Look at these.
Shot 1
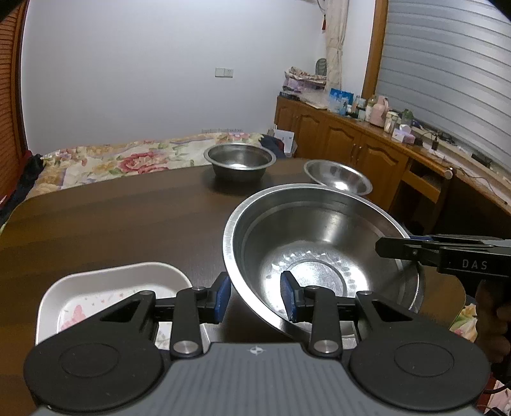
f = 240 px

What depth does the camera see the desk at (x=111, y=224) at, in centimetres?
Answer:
About 28.2 cm
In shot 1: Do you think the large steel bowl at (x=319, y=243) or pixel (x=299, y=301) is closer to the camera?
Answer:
Pixel (x=299, y=301)
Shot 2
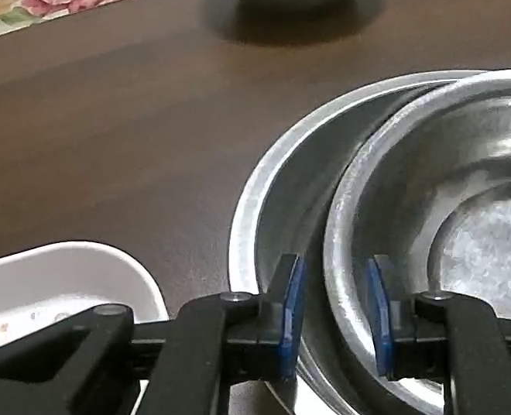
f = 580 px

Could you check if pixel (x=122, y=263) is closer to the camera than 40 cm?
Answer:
Yes
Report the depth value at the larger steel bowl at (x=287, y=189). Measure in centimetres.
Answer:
About 17.9 cm
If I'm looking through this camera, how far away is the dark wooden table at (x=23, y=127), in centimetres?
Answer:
About 31.9 cm
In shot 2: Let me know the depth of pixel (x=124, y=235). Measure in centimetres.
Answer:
About 25.4 cm
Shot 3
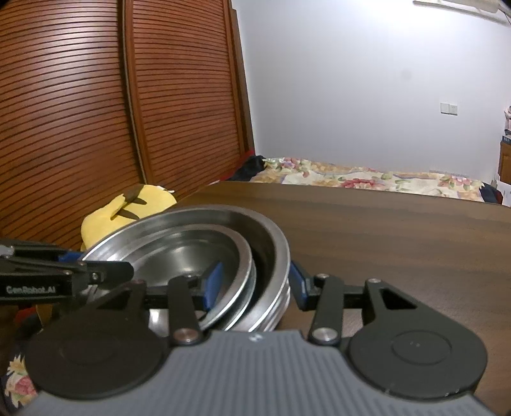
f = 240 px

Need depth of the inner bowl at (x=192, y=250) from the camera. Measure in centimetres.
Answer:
About 21.1 cm
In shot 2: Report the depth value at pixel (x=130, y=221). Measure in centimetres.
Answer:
About 25.9 cm
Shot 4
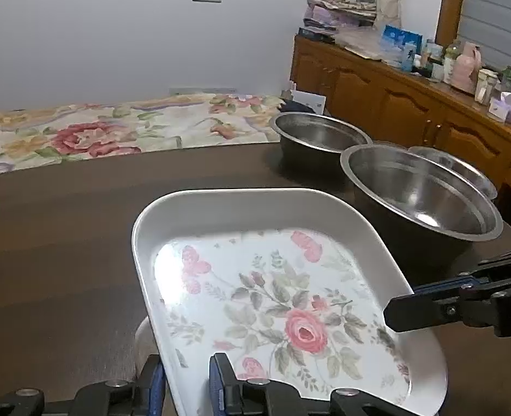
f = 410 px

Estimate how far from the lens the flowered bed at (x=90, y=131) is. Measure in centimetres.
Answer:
About 117.6 cm
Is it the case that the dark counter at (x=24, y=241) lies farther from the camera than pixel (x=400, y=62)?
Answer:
No
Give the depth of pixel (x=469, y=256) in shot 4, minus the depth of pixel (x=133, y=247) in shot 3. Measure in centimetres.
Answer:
18.8 cm
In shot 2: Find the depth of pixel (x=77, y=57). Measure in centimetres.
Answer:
About 36.6 cm
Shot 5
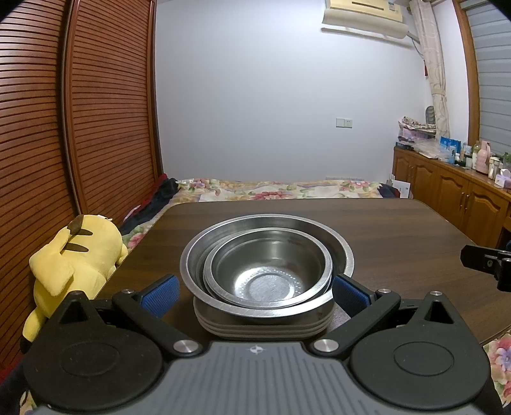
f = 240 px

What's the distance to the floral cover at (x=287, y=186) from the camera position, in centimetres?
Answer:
About 154.8 cm
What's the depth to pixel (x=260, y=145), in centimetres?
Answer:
About 219.6 cm
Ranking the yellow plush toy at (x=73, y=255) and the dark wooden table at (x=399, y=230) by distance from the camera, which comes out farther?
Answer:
The yellow plush toy
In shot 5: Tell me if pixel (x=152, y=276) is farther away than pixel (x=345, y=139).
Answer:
No
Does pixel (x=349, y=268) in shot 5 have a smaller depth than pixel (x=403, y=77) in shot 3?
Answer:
Yes
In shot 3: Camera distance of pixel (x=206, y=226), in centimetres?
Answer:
About 20.6 cm
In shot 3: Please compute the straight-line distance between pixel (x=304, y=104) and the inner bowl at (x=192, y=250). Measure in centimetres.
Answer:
About 213.0 cm
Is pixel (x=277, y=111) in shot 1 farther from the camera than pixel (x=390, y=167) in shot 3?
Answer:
Yes
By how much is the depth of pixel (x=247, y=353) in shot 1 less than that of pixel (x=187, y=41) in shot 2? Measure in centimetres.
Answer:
30.8 cm
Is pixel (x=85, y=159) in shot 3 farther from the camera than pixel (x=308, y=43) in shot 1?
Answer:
No
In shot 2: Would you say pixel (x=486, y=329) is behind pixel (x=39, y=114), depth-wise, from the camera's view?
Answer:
No
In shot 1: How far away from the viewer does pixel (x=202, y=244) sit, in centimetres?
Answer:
About 27.9 cm
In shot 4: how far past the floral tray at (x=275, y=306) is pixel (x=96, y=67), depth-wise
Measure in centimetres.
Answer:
About 173.8 cm
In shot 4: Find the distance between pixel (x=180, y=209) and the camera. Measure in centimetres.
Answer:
About 20.4 cm
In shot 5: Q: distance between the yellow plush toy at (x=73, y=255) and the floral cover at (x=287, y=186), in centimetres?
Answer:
About 129.4 cm
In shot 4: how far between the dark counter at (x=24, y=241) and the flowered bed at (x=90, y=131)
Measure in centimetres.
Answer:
About 97.6 cm
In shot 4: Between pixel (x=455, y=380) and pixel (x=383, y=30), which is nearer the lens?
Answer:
Pixel (x=455, y=380)
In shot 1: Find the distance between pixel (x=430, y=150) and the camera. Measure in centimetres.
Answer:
About 119.9 cm
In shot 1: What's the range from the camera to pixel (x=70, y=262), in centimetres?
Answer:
About 21.5 cm
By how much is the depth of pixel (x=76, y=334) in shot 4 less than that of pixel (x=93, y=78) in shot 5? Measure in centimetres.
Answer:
43.0 cm
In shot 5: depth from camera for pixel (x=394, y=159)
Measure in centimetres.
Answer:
About 213.9 cm
